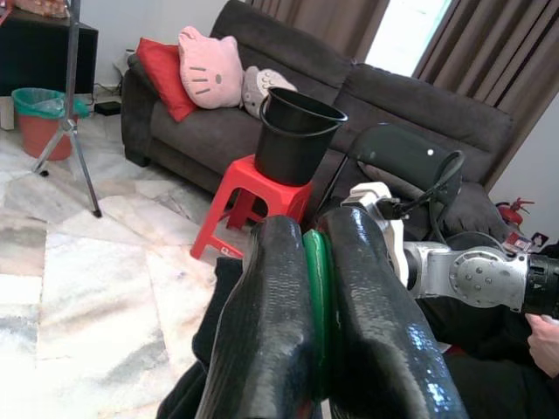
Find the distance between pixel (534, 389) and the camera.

approx. 69.6 cm

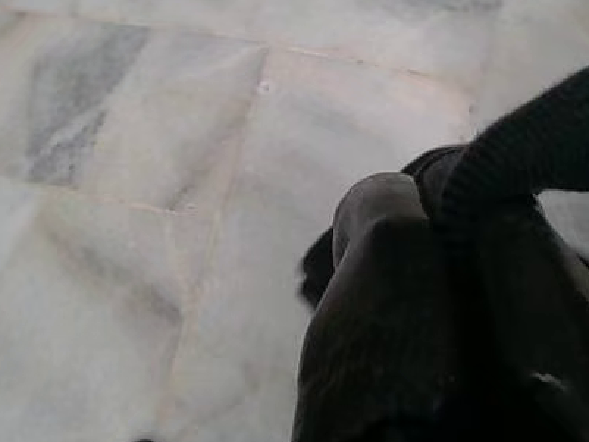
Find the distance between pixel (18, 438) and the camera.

approx. 71.8 cm

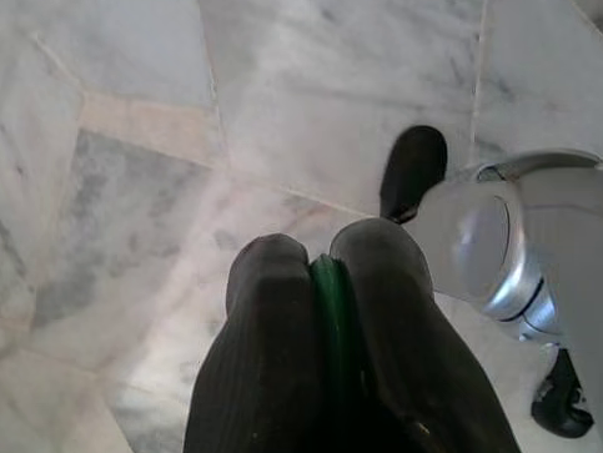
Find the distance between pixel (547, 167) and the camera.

approx. 27.0 cm

